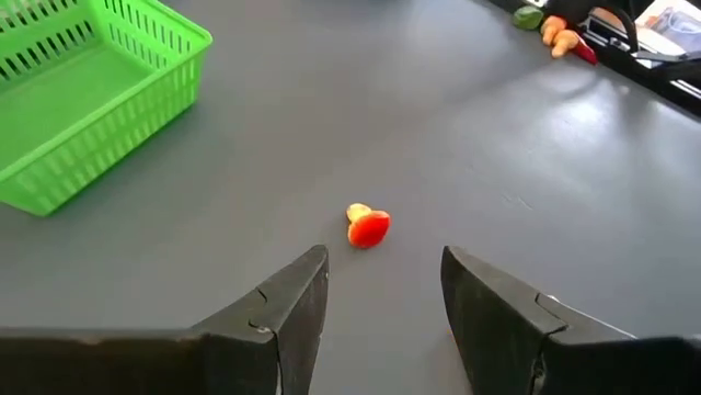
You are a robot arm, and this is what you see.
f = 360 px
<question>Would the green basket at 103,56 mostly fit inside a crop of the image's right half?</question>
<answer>No</answer>
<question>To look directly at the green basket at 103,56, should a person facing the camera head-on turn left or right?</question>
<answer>Right</answer>
